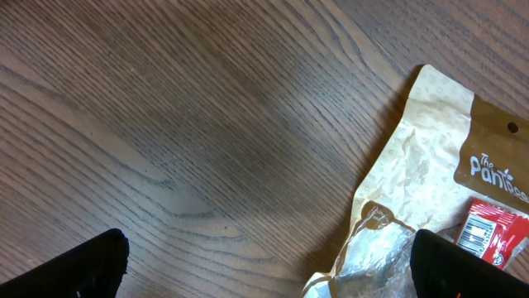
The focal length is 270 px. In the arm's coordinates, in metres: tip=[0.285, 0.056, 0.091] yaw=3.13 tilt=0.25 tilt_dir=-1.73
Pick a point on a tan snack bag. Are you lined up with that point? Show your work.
Tan snack bag: at (438, 182)
Going straight down, the gripper lands at: (258, 168)
Error right in the picture ~ 0.117 m
Error up in the picture ~ -0.002 m
Picture right, in the arm's axes = (cos(yaw), sin(yaw)) = (cos(3.13), sin(3.13)) = (-1.000, 0.012)
Picture up, in the arm's axes = (-sin(yaw), cos(yaw)) = (-0.012, -1.000)
Move = error right * picture right + error up * picture up = 0.117 * (-1.000, 0.012) + (-0.002) * (-0.012, -1.000) = (-0.117, 0.003) m
Target = tip + move = (0.285, 0.056) + (-0.117, 0.003) = (0.168, 0.059) m
Length of the move = sqrt((-0.117)**2 + 0.003**2) = 0.117 m
Lined up (within 0.02 m)? 0.117 >= 0.02, so no
